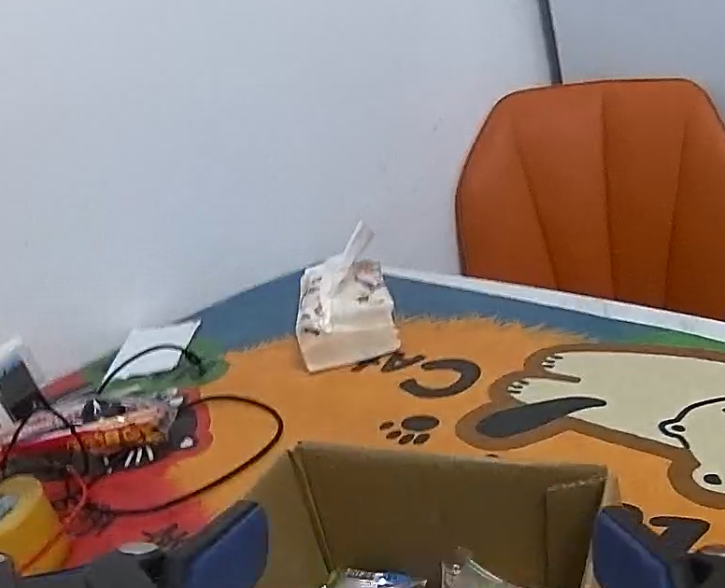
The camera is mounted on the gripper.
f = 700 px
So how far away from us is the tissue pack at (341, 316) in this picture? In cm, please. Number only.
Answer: 62.2
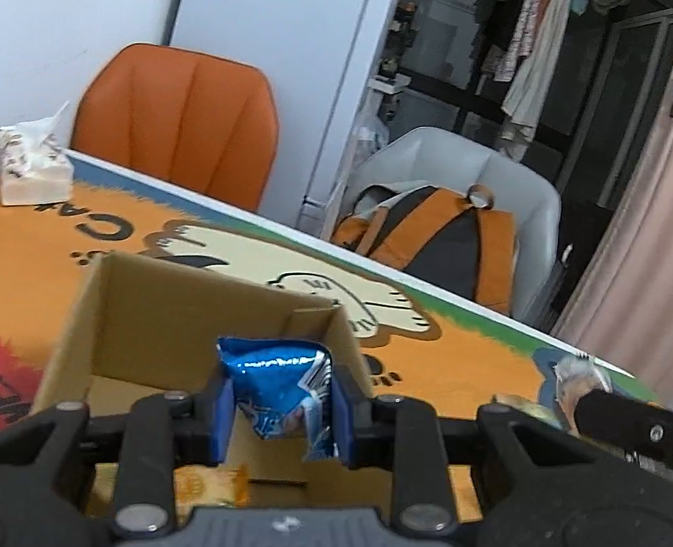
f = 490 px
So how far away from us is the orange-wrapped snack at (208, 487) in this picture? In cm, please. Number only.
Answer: 23.5
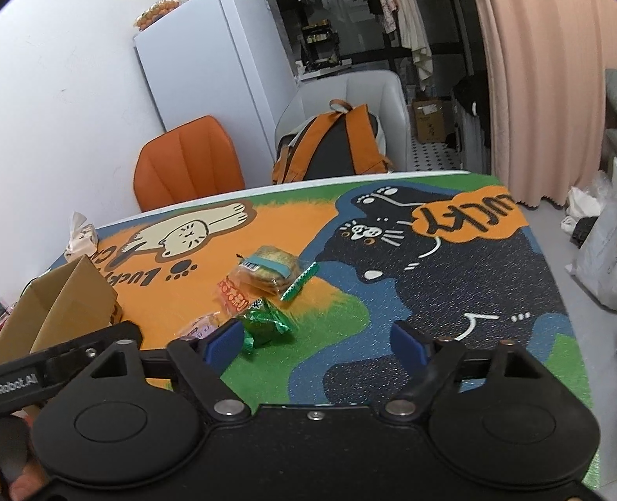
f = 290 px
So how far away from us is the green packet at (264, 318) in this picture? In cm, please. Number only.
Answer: 22.9
